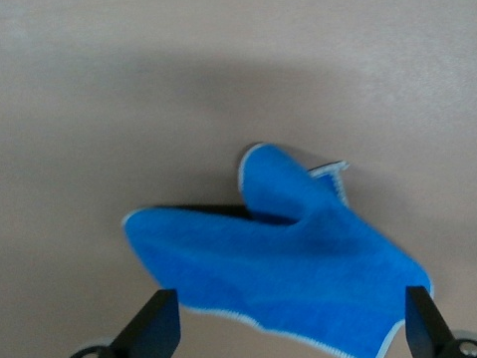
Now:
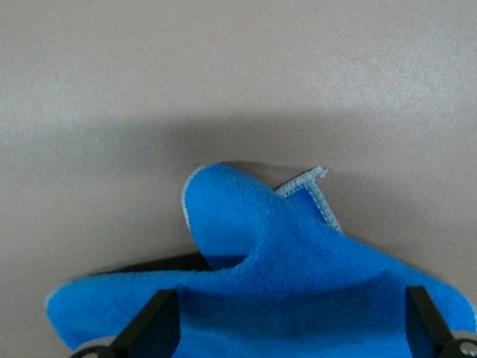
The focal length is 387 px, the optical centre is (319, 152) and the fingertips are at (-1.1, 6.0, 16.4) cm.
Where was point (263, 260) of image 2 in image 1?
[308, 226]
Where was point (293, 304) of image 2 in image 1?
[318, 256]
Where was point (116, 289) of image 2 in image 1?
[190, 222]
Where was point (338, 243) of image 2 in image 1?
[354, 222]
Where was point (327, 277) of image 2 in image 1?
[344, 242]
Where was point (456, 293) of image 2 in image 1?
[421, 269]
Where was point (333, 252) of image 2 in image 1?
[351, 227]
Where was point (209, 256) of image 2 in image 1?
[254, 211]
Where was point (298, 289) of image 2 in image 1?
[324, 247]
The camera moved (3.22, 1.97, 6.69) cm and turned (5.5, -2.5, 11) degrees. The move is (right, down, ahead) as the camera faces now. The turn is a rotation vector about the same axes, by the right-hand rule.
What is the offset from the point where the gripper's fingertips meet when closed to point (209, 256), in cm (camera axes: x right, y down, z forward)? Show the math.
In image 1: (254, 211)
Lens distortion: small
With the camera's turn undone = (254, 211) rotated by (-5.5, 2.5, -11) degrees = (286, 259)
Shift in x = 286 - 209 = 77 px
Pixels from centre = 286 - 319 = -33 px
Depth = (focal length · move right - pixels from centre · move ahead) / shift = (387 · 3.22 - (-33) · 6.69) / 77 = (1246.14 - (-220.77)) / 77 = 1466.91 / 77 = 19.1 cm
Right of the camera = (x - centre x) · depth / focal length = (209 - 319) · 19.1 / 387 = -5.4 cm
Down from the camera = (y - centre y) · depth / focal length = (256 - 152) · 19.1 / 387 = 5.1 cm
From the fingertips = (right, down, depth) - fingertips = (-5.4, 5.1, 19.1) - (-1.1, 6.0, 16.4) = (-4.3, -0.9, 2.7) cm
Between the fingers? no
